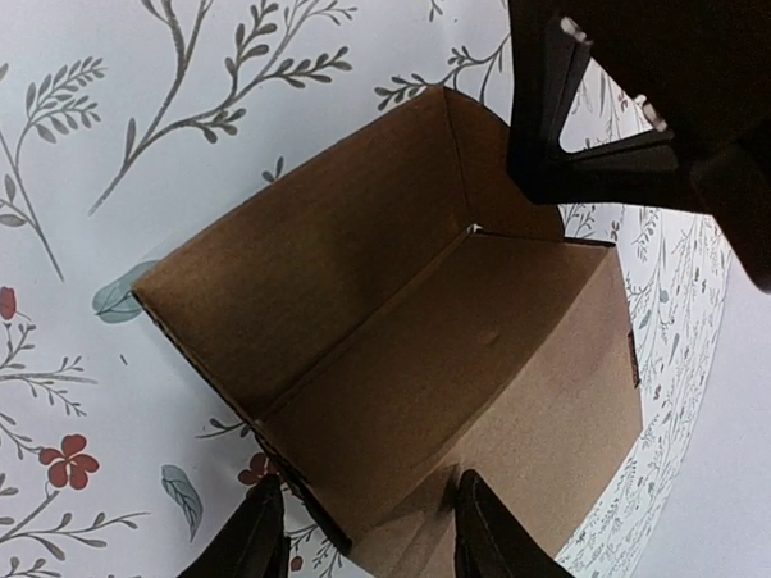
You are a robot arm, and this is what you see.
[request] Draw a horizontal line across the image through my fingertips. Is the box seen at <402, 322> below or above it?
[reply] above
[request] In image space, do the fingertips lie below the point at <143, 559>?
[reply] no
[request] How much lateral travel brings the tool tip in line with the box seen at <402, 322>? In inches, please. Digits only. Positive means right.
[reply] 0.4
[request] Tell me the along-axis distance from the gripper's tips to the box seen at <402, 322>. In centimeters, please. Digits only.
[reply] 5.0
